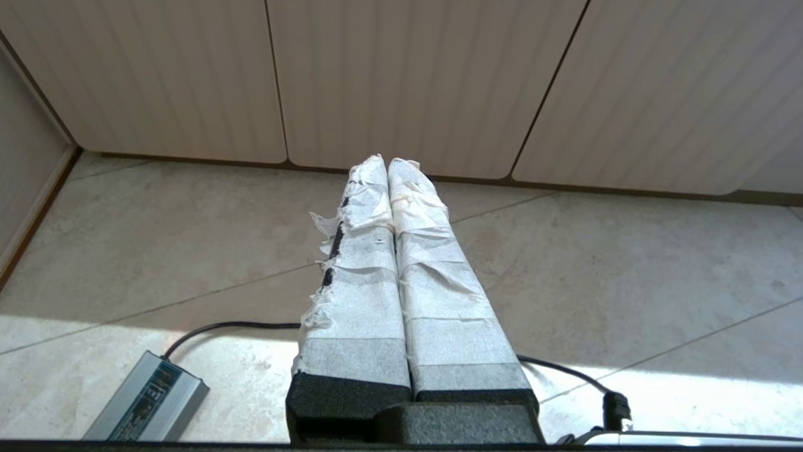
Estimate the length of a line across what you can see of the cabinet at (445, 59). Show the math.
Actual size ~ 41.3 cm
Endpoints: (276, 59), (558, 59)
Apparent size = 558 - 276 = 282 px
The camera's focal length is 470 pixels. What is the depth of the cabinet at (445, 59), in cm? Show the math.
Depth = focal length * actual size / apparent size = 470 * 41.3 / 282 = 68.8 cm
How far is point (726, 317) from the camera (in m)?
0.79
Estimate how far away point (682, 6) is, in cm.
58.7
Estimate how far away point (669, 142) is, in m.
0.78
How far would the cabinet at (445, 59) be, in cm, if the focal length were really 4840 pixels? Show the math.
Depth = focal length * actual size / apparent size = 4840 * 41.3 / 282 = 708.8 cm
